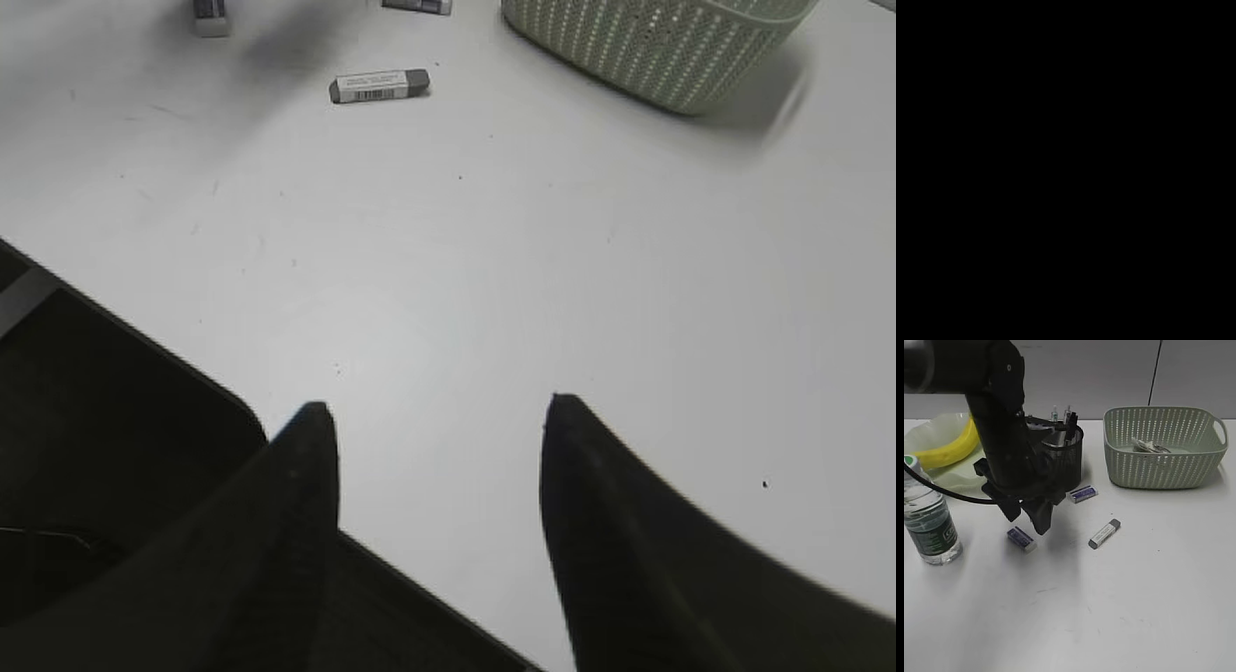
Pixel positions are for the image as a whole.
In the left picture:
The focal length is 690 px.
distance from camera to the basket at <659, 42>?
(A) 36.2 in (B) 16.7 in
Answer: B
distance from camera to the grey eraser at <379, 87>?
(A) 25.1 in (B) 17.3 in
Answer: B
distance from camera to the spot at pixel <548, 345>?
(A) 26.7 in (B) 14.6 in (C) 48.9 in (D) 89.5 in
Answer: B
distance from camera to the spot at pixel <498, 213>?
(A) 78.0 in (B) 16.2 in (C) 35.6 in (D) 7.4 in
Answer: B
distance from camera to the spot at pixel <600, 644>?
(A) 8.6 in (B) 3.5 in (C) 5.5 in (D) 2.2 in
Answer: B
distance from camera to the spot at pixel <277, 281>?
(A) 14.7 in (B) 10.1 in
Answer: A
